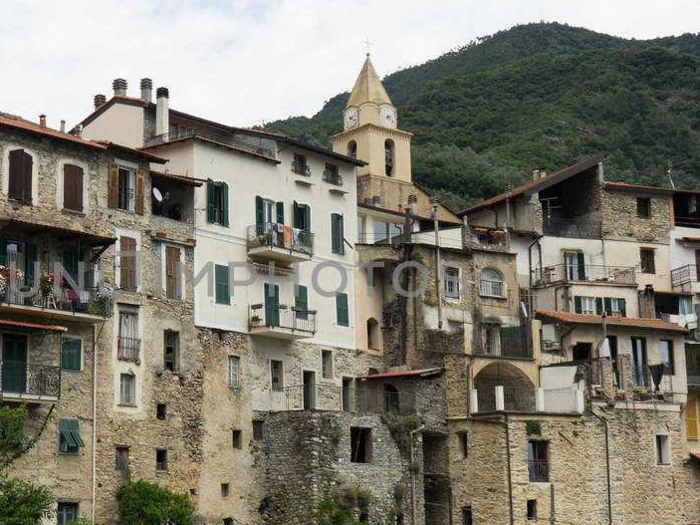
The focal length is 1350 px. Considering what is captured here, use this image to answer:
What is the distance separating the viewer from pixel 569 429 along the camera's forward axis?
52.1m

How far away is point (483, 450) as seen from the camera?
51.0 metres

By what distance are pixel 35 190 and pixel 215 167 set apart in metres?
8.71

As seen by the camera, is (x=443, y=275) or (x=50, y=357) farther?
(x=443, y=275)

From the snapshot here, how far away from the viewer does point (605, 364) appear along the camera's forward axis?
54.6m

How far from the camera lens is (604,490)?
52351mm

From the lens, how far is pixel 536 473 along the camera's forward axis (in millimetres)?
51150

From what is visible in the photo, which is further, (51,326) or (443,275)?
(443,275)

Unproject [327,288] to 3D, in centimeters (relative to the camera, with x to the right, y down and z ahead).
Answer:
(-90, 100, 5208)

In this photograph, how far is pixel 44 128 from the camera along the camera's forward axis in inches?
1700

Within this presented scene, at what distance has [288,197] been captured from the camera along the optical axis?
169 ft

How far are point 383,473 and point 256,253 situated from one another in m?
9.16

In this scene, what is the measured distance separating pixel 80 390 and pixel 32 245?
480cm

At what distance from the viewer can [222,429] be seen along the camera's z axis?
4621 centimetres

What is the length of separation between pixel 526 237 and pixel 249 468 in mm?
18682

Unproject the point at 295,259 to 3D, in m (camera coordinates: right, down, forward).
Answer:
(-2.06, -0.11, 50.29)

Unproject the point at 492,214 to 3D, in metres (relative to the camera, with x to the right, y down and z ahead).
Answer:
(6.47, -2.18, 62.43)

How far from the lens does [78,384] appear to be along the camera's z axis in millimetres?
41888

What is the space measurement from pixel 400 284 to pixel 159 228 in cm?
1215

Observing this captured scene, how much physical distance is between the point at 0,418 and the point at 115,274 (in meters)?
12.1

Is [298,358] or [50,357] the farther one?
[298,358]
